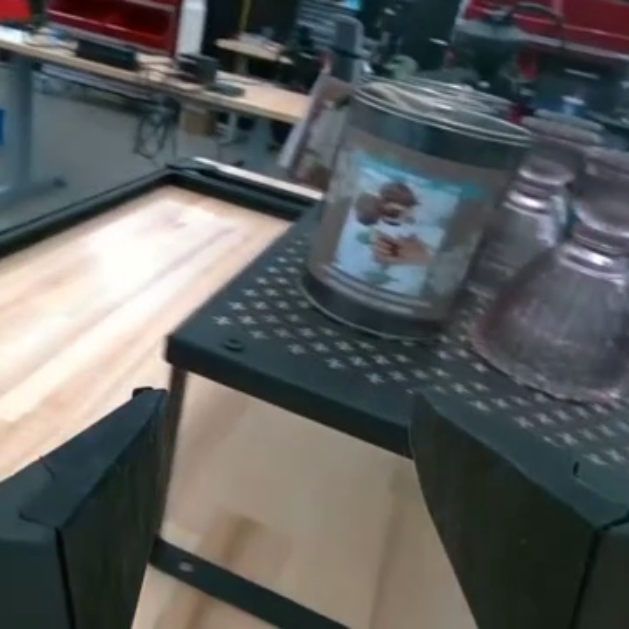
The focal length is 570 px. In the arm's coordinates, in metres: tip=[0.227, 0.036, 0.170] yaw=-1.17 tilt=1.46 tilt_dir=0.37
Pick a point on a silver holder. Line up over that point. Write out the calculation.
Silver holder: pixel (404, 210)
Where the gripper would land: below the image
Gap right in the image ≈ 0.052 m
Gap up in the image ≈ 0.127 m
Image right, in the arm's axes = (cos(yaw), sin(yaw)) = (cos(-1.17), sin(-1.17)) = (0.390, -0.921)
Image up, in the arm's axes = (-sin(yaw), cos(yaw)) = (0.921, 0.390)
Move = gap right · image right + gap up · image up = 0.052 · (0.390, -0.921) + 0.127 · (0.921, 0.390) = (0.137, 0.002) m
Goal = tip + move = (0.227, 0.036) + (0.137, 0.002) = (0.364, 0.038) m
Distance to move = √(0.137² + 0.002²) = 0.137 m
Lined up already (within 0.02 m)? 0.137 ≥ 0.02, so no
